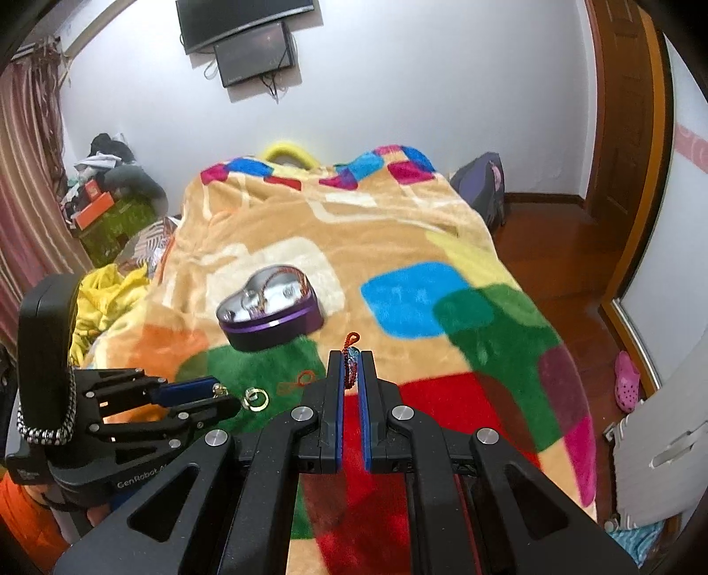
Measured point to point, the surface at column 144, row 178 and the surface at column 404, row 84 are 65.7 in apart.
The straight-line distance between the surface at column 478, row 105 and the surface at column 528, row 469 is 66.7 in.
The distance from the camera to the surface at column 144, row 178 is 51.9 in.
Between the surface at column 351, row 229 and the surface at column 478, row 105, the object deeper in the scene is the surface at column 478, row 105.
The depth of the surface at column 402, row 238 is 13.3 in.
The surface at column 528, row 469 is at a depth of 1.9 in.
